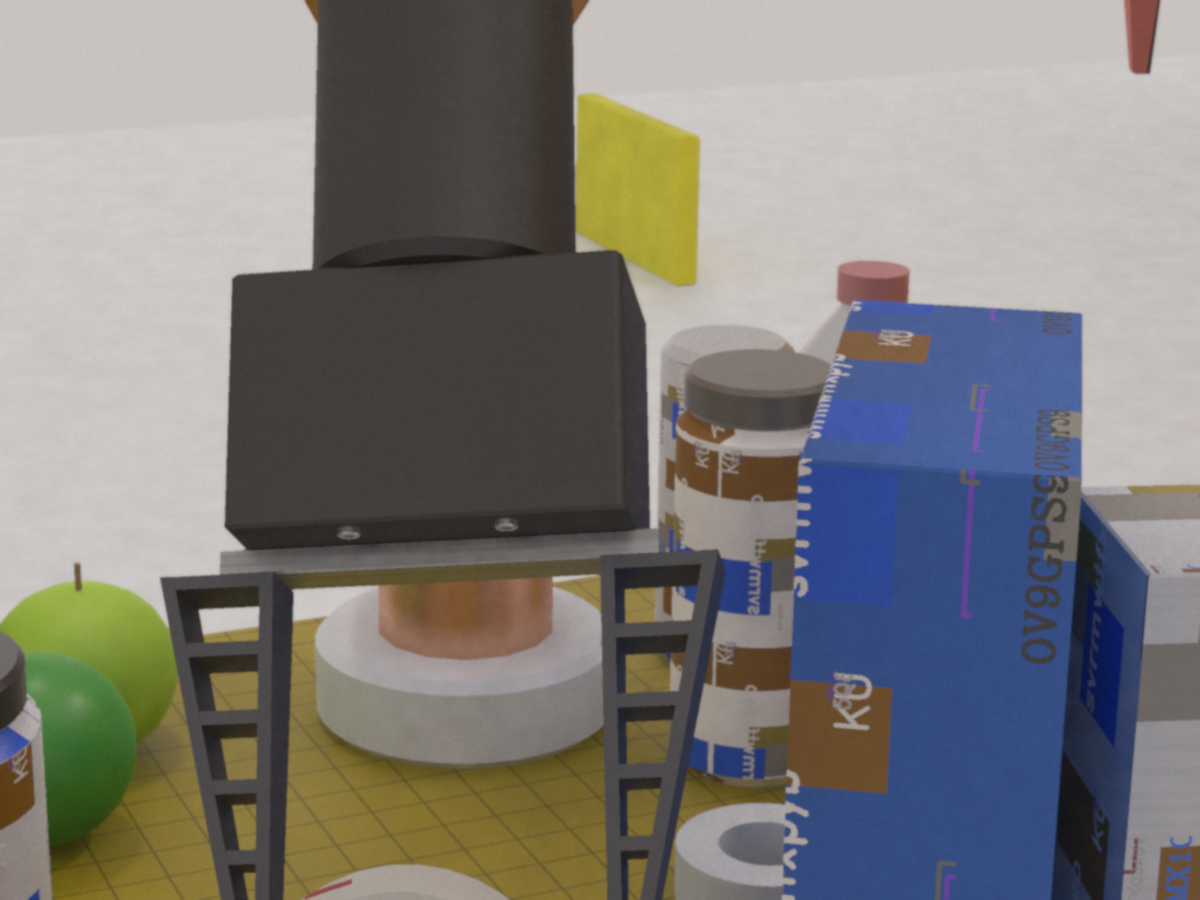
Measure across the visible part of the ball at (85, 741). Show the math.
Physical size ≈ 5.7 cm
Edge pixels: (74, 658), (97, 826)
Size in the image = √((97 − 74)² + (826 − 658)²) = 170 px
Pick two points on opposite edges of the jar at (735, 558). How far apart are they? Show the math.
Physical size ≈ 15.7 cm
Edge pixels: (712, 780), (758, 349)
Size in the image = √((758 − 712)² + (780 − 349)²) = 433 px
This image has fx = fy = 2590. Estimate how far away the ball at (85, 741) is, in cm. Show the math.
Distance = focal length × physical size ÷ size in the image = 2590 × 5.7 ÷ 170 = 86.8 cm
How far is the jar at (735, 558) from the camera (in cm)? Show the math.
Distance = focal length × physical size ÷ size in the image = 2590 × 15.7 ÷ 433 = 93.9 cm
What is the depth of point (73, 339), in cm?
390.1
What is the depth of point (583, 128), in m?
4.507
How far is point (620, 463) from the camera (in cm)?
54.2
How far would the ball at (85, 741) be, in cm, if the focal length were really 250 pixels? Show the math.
Distance = focal length × physical size ÷ size in the image = 250 × 5.7 ÷ 170 = 8.4 cm
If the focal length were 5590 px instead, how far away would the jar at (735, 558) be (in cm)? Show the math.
Distance = focal length × physical size ÷ size in the image = 5590 × 15.7 ÷ 433 = 202.7 cm
